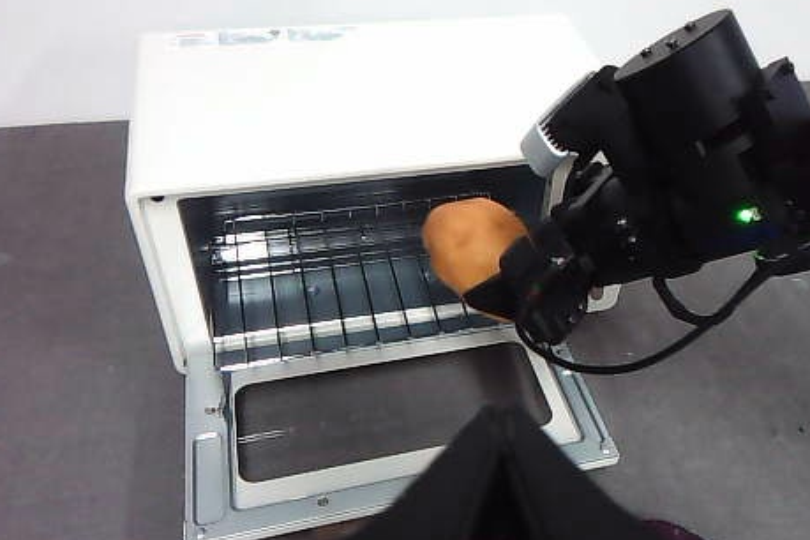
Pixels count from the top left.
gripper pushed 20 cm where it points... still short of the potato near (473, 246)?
Yes
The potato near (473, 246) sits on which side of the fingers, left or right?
left
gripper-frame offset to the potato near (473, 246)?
Left 1.8 cm, down 9.7 cm, forward 38.5 cm
